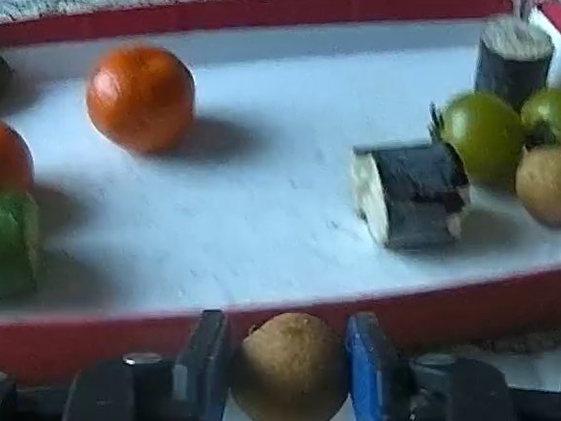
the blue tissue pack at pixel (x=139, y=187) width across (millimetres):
Blue tissue pack not found.
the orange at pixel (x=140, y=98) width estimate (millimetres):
43
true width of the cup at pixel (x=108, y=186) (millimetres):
Can't see any cup.
